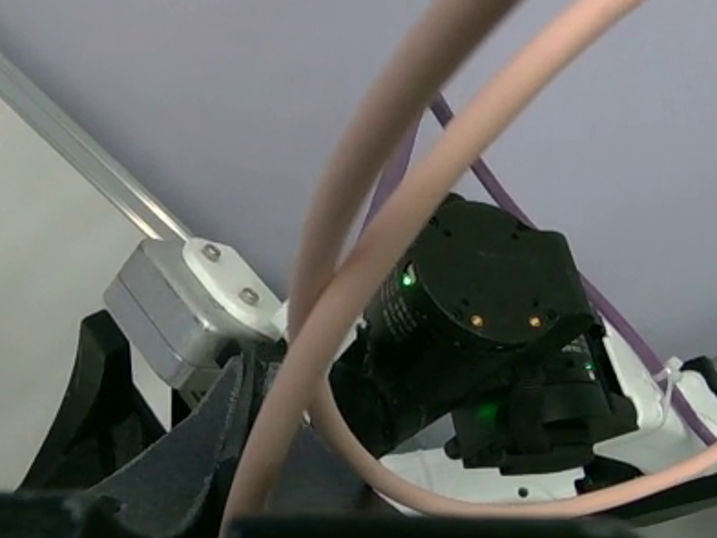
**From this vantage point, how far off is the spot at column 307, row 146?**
About 71.5 centimeters

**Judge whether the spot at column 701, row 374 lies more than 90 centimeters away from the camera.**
No

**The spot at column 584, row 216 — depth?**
About 65.5 centimeters

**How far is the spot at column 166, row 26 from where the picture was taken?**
About 69.7 centimeters

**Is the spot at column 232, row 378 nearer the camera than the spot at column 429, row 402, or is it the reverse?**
The spot at column 232, row 378

